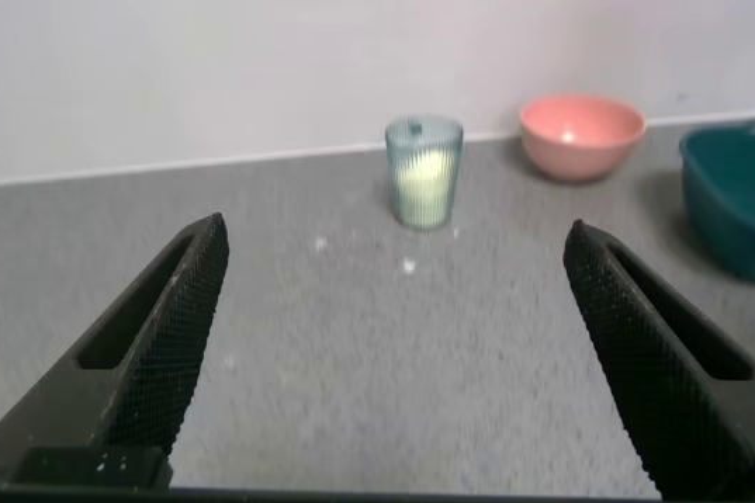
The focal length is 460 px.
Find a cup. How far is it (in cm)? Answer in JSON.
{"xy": [422, 170], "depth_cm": 48.3}
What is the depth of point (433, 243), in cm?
51.6
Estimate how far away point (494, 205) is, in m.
0.560
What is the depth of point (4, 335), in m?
0.463
